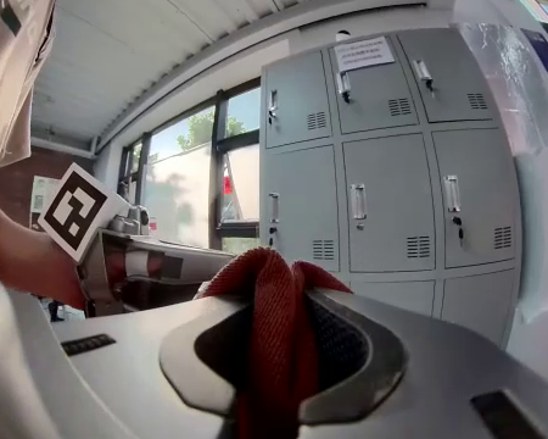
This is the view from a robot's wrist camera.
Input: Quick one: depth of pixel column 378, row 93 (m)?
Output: 0.48 metres.
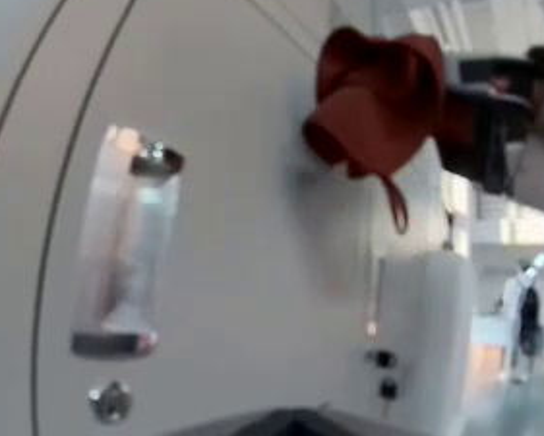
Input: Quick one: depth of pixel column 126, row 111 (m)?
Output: 0.14 metres.
